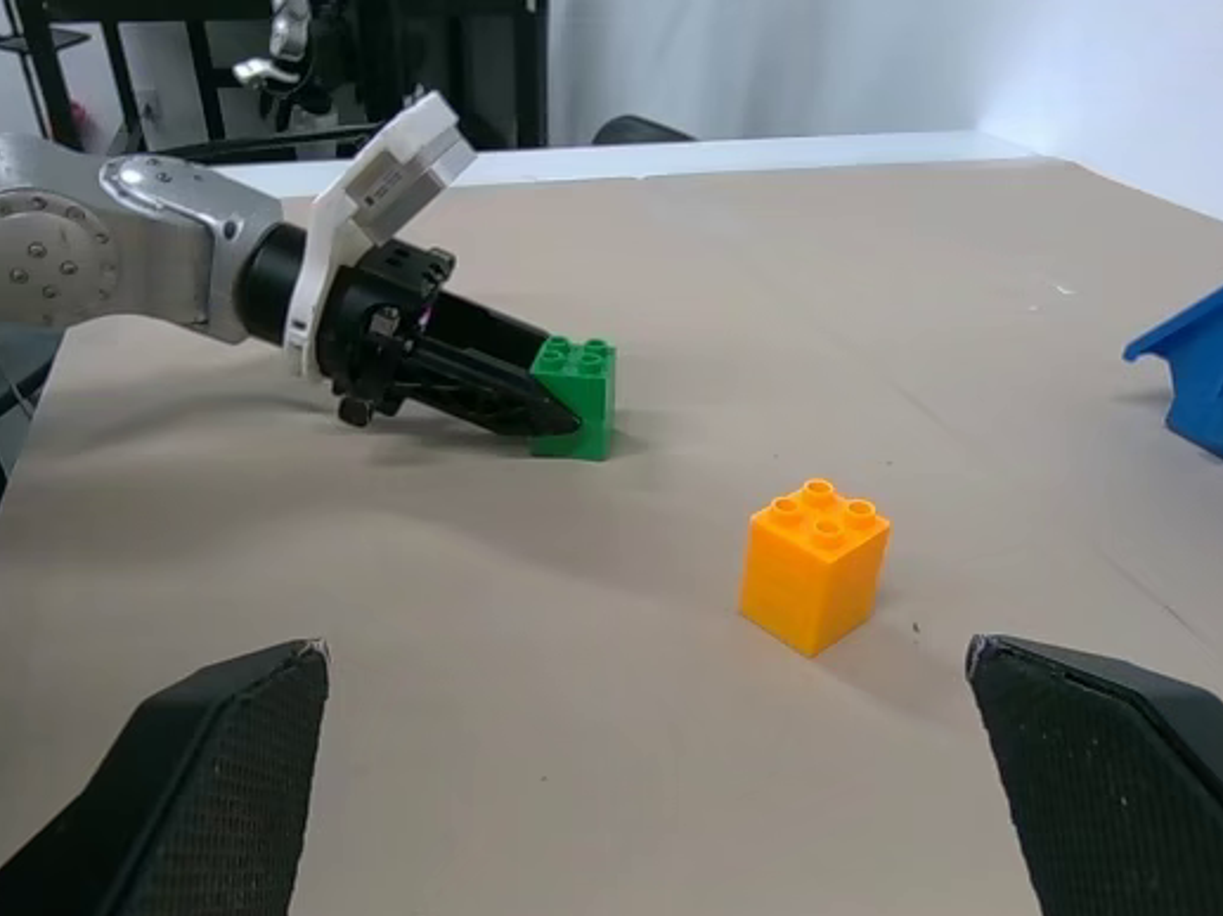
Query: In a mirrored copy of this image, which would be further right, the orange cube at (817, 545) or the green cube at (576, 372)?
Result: the green cube
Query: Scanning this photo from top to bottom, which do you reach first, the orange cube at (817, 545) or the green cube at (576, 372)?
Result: the green cube
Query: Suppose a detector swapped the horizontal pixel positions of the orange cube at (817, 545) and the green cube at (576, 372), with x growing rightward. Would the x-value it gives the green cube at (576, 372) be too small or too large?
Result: too large
